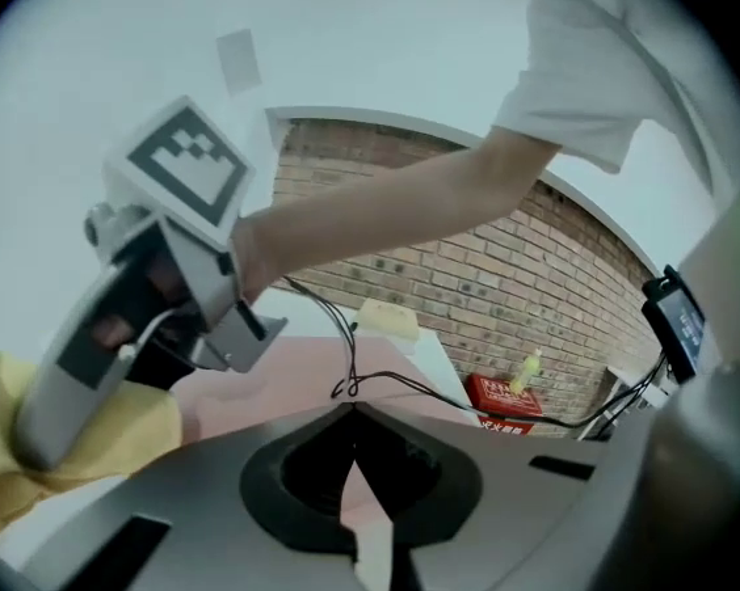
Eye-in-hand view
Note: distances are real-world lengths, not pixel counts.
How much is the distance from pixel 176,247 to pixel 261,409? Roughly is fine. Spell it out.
Sixteen centimetres
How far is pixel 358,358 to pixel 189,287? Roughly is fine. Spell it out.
Twenty-four centimetres
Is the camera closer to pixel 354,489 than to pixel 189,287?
Nope
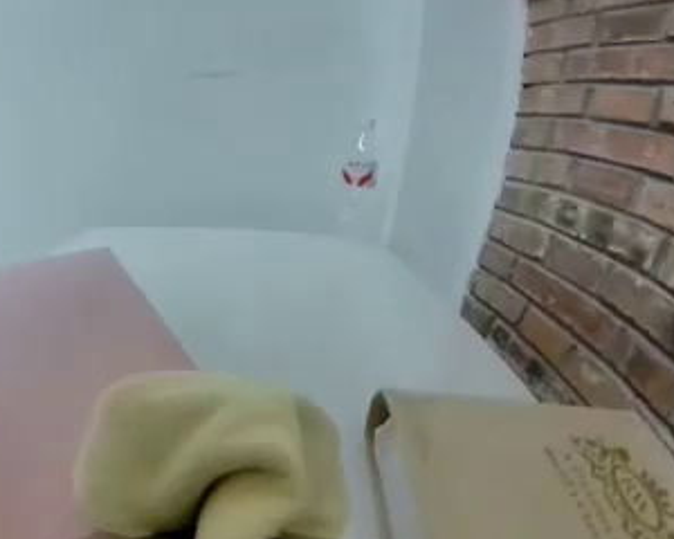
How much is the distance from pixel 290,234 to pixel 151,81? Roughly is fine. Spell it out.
Forty-four centimetres
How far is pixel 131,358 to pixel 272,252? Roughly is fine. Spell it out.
Forty-two centimetres
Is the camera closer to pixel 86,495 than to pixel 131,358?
Yep
